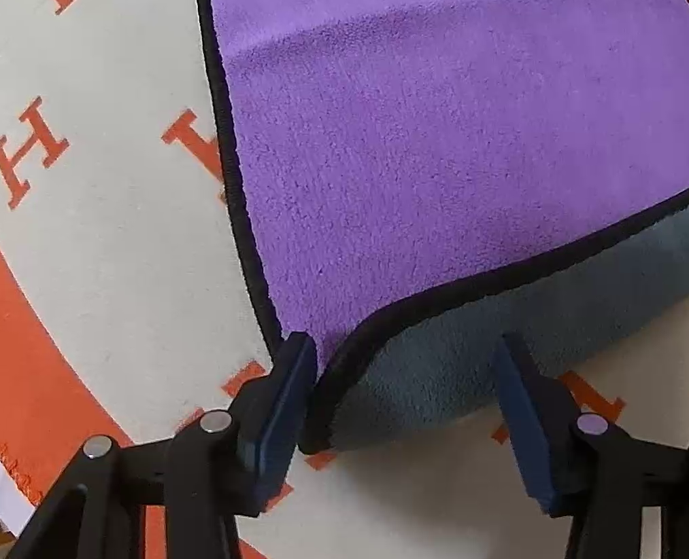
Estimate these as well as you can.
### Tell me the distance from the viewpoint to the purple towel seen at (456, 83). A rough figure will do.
I'd estimate 6 inches.

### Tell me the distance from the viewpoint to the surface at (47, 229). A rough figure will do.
I'd estimate 6 inches.

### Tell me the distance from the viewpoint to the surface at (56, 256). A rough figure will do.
I'd estimate 6 inches.

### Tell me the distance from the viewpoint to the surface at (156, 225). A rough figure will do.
I'd estimate 6 inches.

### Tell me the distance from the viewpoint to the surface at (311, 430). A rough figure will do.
I'd estimate 5 inches.

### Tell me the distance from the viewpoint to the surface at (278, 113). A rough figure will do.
I'd estimate 6 inches.

